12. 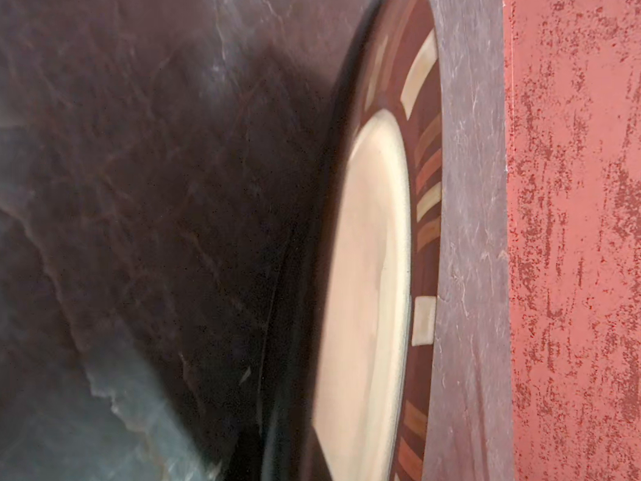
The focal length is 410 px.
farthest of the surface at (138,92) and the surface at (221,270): surface at (221,270)
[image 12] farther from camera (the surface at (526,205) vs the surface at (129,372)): surface at (526,205)
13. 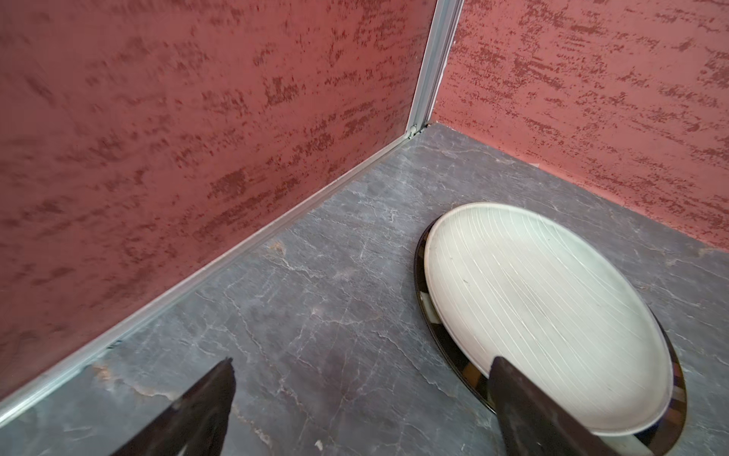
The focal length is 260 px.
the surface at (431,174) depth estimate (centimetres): 39.0
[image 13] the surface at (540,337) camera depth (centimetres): 21.5
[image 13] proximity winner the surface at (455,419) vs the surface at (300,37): surface at (455,419)
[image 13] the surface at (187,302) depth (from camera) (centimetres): 21.9
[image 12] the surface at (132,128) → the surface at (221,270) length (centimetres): 4.8
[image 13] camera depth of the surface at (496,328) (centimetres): 21.6
